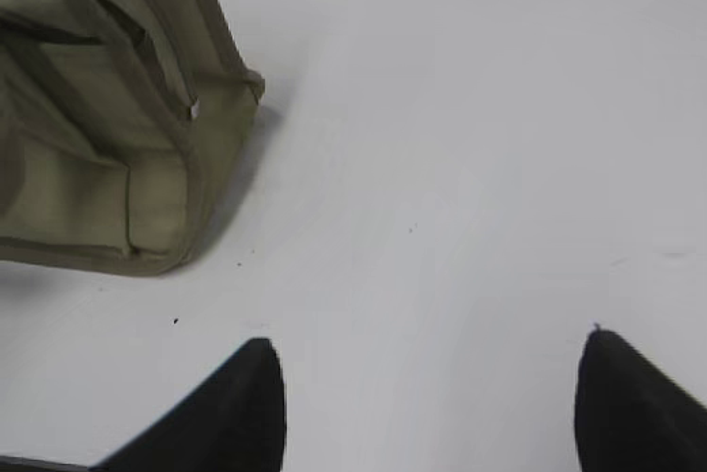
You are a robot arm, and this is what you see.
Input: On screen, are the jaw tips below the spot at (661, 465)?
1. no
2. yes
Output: 1
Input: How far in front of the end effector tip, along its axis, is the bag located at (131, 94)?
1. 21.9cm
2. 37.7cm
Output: 1
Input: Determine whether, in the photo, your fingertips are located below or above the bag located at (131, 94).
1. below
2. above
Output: 1
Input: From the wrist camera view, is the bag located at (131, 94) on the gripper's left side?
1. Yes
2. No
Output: 1
